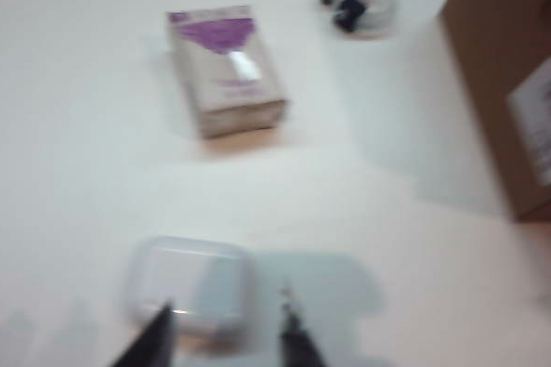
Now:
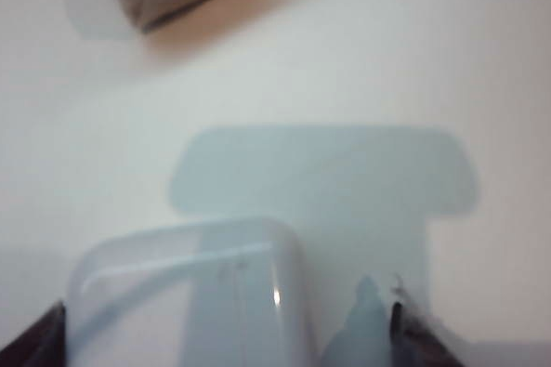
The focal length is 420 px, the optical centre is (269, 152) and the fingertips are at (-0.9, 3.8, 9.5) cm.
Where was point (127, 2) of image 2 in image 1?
[200, 126]
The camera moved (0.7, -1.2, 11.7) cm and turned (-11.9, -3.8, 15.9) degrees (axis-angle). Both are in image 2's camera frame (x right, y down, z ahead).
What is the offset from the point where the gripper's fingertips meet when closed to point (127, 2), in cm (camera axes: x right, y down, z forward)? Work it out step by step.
In image 1: (200, 126)
Lens distortion: small
Corrected for the turn = (200, 126) rotated by (11.9, 3.8, -15.9) degrees = (210, 55)
Shift in x = 210 - 127 = 83 px
Pixels from centre = 210 - 269 = -59 px
Depth = (focal length × move right - pixels from centre × move ahead) / shift = (420 × 0.7 - (-59) × 11.7) / 83 = (294 - (-690.3)) / 83 = 984.3 / 83 = 11.9 cm
Right of the camera = (x - centre x) × depth / focal length = (127 - 269) × 11.9 / 420 = -4.0 cm
Down from the camera = (y - centre y) × depth / focal length = (2 - 152) × 11.9 / 420 = -4.2 cm
From the fingertips = (right, down, depth) - fingertips = (-4.0, -4.2, 11.9) - (-0.9, 3.8, 9.5) = (-3.1, -8.0, 2.4) cm
Between the fingers? no
